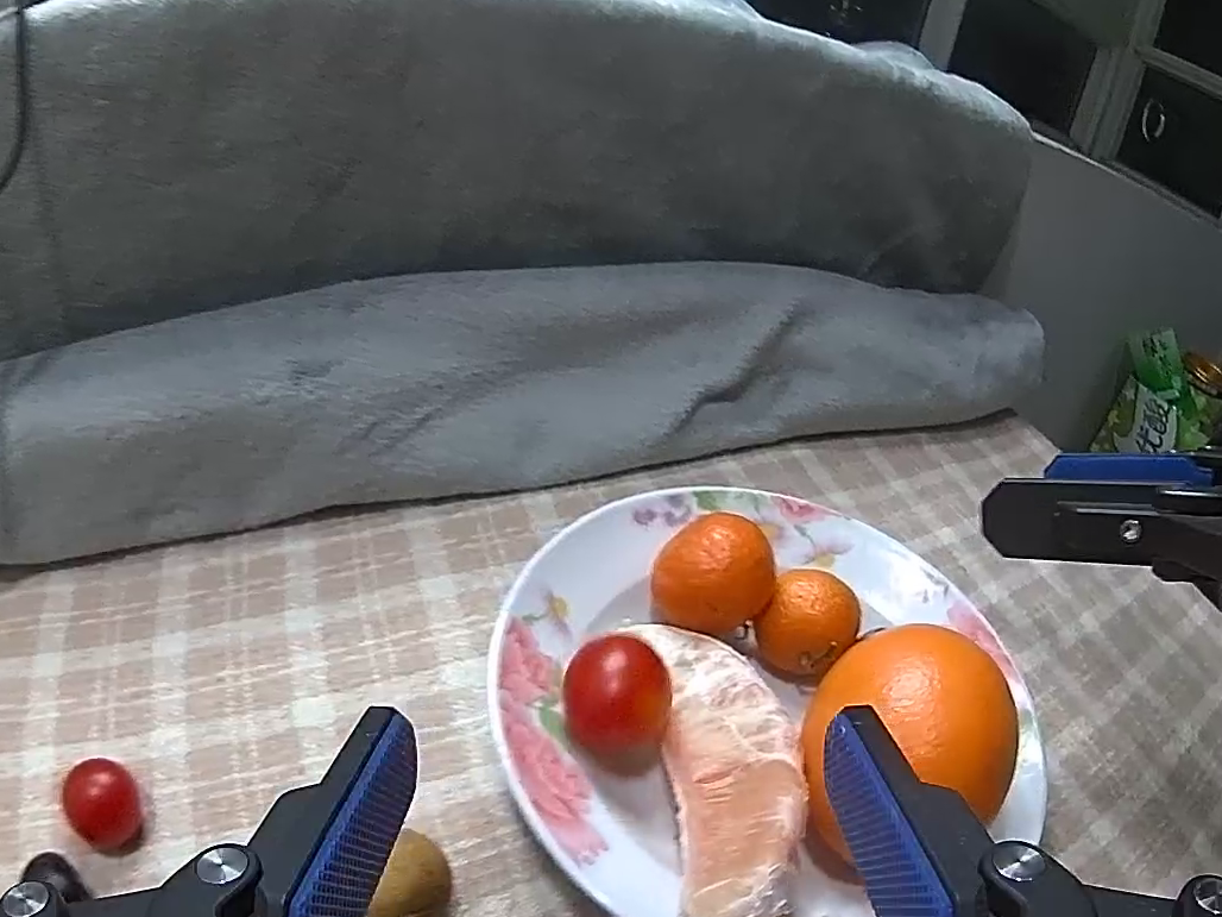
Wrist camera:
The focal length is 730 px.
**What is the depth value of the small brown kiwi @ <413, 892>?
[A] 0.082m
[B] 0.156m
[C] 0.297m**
B

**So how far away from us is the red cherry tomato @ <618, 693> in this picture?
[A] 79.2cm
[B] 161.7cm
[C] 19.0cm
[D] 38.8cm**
C

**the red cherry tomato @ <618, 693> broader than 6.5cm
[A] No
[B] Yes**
A

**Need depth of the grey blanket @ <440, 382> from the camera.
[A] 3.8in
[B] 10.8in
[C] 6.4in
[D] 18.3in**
B

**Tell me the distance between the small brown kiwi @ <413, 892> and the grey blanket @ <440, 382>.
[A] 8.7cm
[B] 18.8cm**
B

